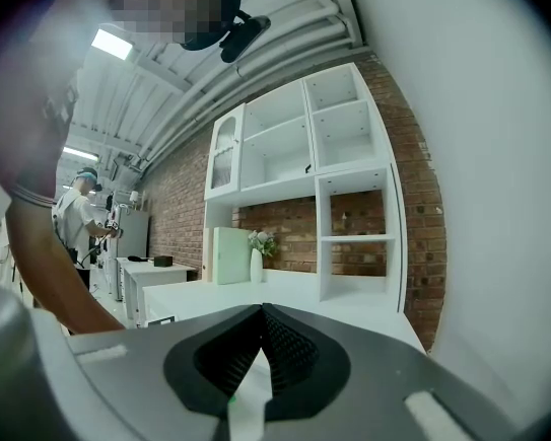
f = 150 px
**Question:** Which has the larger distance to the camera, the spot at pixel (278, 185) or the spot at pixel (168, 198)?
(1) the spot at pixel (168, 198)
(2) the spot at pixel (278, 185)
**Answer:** 1

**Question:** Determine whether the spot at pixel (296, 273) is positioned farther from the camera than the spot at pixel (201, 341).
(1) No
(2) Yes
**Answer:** 2

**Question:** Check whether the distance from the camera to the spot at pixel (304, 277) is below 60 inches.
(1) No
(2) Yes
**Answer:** 2

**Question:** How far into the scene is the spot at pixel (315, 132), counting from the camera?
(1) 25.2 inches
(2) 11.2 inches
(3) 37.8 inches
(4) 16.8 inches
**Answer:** 1

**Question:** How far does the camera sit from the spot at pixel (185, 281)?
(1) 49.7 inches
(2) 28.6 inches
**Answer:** 1

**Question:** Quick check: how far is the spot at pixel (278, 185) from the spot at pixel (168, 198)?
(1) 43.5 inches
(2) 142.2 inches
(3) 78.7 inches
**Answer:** 3

